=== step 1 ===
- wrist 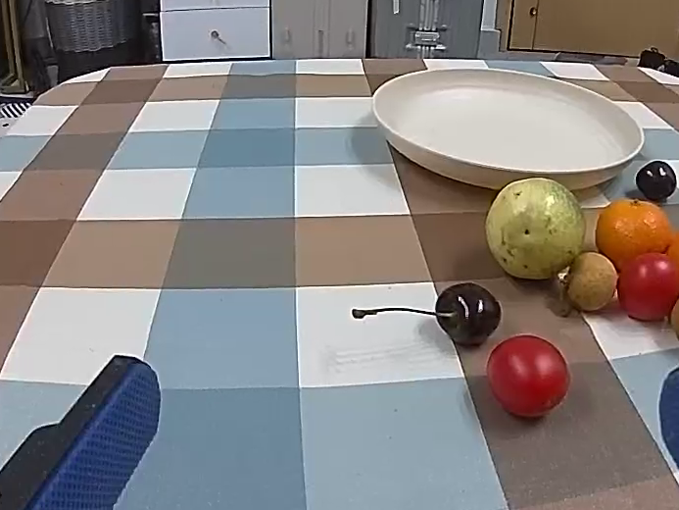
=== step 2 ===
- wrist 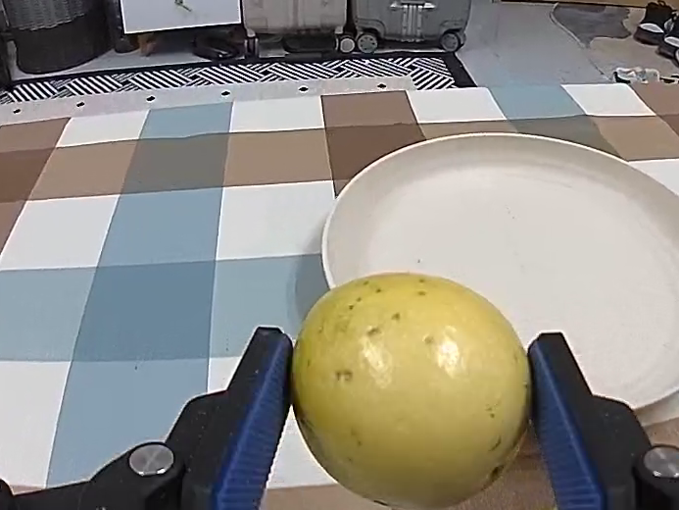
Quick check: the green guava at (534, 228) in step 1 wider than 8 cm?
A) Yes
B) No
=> B)
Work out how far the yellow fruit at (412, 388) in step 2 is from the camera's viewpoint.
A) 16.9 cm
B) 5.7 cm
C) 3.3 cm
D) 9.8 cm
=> D)
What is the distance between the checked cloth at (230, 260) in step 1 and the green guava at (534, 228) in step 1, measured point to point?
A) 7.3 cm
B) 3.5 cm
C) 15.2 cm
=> C)
